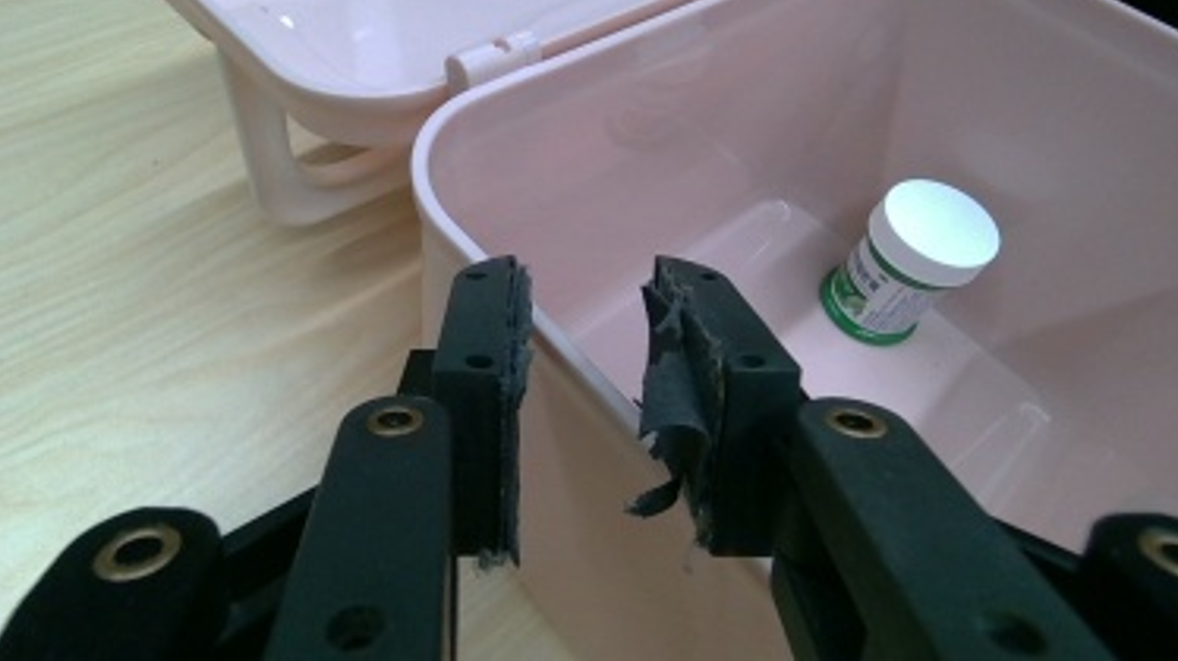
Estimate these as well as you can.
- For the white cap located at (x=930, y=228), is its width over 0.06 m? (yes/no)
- no
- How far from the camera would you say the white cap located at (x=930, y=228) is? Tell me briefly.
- From the lens, the white cap located at (x=930, y=228) is about 0.237 m away.
